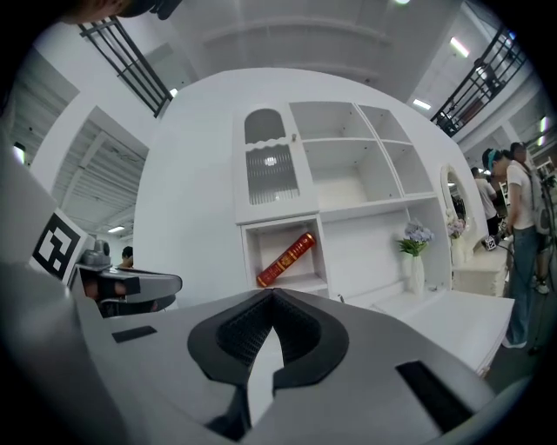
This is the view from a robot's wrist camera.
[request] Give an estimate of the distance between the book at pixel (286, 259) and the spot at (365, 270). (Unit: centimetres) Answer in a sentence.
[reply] The vector from the book at pixel (286, 259) to the spot at (365, 270) has a length of 48.3 cm.
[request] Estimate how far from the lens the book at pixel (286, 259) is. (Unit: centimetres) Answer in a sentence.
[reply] The camera is separated from the book at pixel (286, 259) by 47.5 cm.
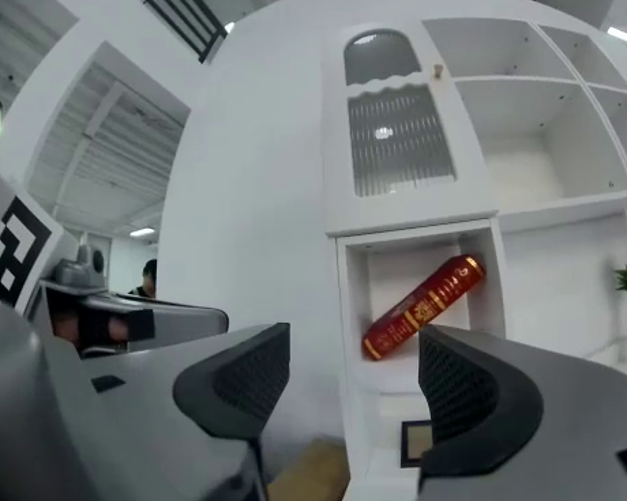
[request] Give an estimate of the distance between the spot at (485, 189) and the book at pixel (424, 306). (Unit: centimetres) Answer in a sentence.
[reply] The vector from the spot at (485, 189) to the book at pixel (424, 306) has a length of 23.3 cm.
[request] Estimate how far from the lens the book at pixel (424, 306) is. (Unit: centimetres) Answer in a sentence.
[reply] The camera is separated from the book at pixel (424, 306) by 33.6 cm.
